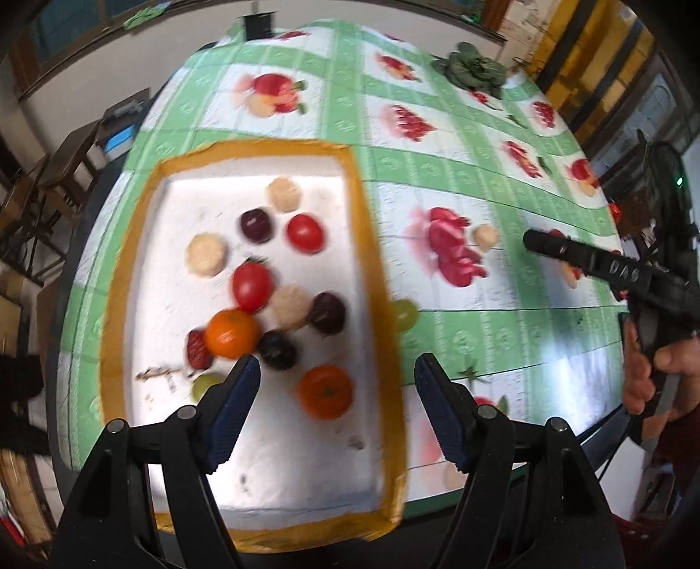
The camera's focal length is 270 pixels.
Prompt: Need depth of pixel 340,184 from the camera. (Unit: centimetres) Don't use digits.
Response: Twenty-four centimetres

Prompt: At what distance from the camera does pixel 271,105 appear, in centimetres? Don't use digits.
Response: Twenty-six centimetres

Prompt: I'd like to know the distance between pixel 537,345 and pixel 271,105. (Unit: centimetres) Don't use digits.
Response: Forty centimetres

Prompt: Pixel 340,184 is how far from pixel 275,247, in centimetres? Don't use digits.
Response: Nine centimetres

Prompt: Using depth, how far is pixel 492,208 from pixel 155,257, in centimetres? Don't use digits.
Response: Thirty-five centimetres

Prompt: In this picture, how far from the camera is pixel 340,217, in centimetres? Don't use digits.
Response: Twenty-three centimetres

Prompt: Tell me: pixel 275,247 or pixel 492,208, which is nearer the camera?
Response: Pixel 275,247

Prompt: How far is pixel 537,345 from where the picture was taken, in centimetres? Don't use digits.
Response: Twenty-one centimetres

